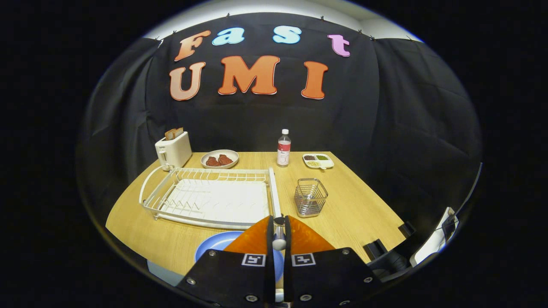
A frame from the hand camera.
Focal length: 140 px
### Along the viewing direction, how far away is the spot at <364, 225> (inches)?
Close to 12.7 in.

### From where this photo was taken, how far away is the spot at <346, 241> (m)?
Approximately 0.279 m.

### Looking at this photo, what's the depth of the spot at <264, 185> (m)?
The spot at <264, 185> sits about 0.506 m away.

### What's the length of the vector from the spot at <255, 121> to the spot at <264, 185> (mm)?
About 480 mm.

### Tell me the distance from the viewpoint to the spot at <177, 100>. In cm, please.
The camera is 65.8 cm from the spot at <177, 100>.

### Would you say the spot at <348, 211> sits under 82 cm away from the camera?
Yes

